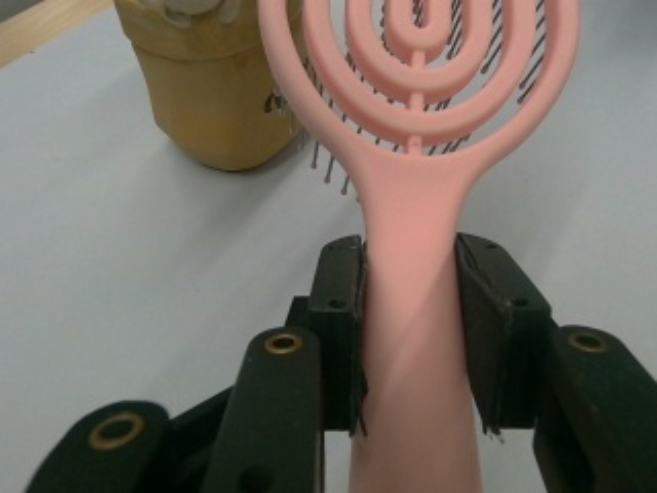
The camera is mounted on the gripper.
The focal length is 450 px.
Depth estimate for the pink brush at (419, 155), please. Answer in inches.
3.4

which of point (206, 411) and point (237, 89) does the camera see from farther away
point (237, 89)

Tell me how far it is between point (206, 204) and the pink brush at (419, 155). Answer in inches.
5.8

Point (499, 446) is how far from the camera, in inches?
5.6

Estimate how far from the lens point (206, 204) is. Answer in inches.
8.4

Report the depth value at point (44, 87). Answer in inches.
10.8

